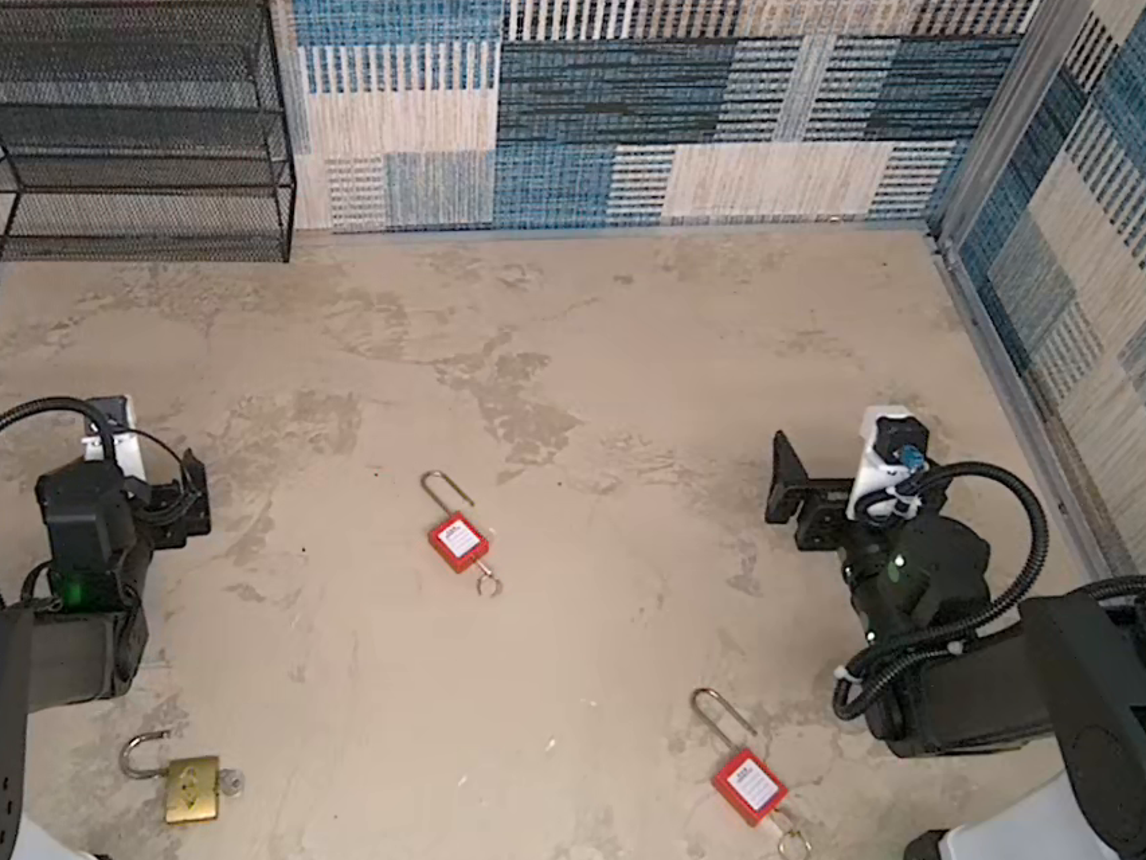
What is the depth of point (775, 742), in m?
0.86
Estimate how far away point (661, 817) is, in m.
0.82
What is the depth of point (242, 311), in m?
1.17
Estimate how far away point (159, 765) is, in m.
0.84
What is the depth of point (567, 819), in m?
0.82
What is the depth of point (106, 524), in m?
0.74
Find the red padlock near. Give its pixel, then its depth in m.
(746, 785), 0.815 m
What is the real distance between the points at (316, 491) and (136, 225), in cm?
44.3
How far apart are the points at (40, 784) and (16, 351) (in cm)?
48.4
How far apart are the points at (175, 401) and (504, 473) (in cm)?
35.7
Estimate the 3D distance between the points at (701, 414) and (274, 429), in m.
0.45
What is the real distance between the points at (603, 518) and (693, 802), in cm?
26.7
